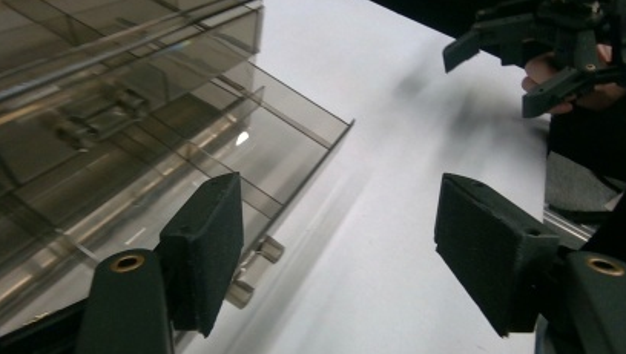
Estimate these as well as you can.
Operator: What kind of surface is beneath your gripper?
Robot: It is a smooth, white tabletop.
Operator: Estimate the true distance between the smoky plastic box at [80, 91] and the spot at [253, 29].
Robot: They're about 0.112 metres apart.
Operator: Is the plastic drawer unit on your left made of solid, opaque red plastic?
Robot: No, its plastic is see-through with a smoky brownish-grey tint.
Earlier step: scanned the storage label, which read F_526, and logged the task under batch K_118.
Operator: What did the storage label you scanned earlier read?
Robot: The storage label read F_526.
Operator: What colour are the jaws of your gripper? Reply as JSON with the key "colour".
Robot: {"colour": "black"}
